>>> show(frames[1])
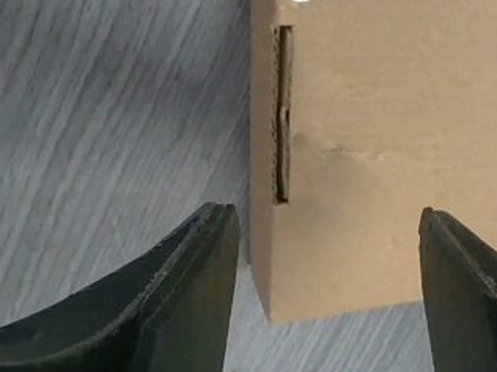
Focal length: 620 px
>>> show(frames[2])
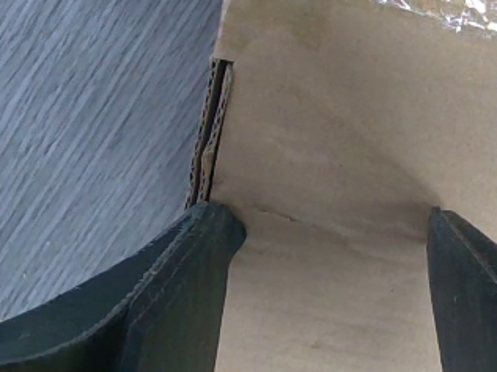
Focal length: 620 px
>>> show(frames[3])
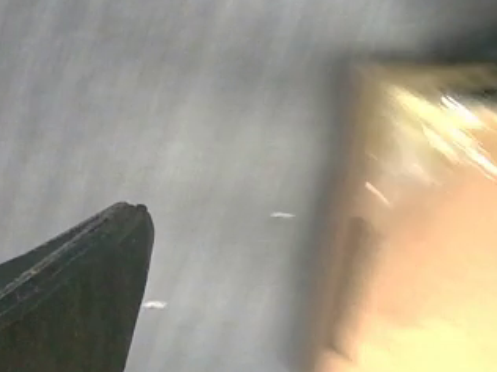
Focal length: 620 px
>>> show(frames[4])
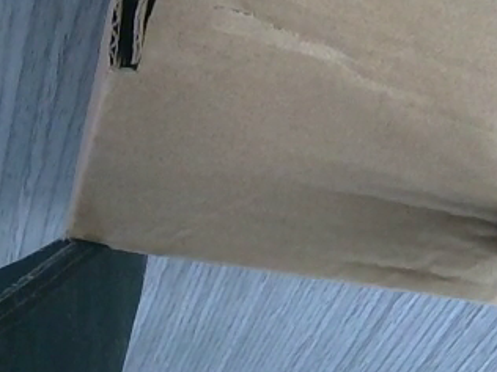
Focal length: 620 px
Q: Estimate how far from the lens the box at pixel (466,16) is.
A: About 109 mm.
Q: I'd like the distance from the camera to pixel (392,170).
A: Estimated at 124 mm.
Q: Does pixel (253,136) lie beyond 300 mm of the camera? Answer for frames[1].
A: no
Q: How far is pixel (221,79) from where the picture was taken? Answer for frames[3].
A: Its depth is about 196 mm.
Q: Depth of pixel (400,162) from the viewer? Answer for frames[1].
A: It's about 176 mm away.
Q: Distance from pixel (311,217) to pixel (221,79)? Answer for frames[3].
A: Approximately 59 mm.
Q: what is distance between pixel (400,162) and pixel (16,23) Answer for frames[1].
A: About 113 mm.
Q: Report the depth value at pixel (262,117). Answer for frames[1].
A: Somewhere near 175 mm.
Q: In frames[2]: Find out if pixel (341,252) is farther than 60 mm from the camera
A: yes
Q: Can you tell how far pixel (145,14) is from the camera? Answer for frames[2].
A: Maybe 170 mm.
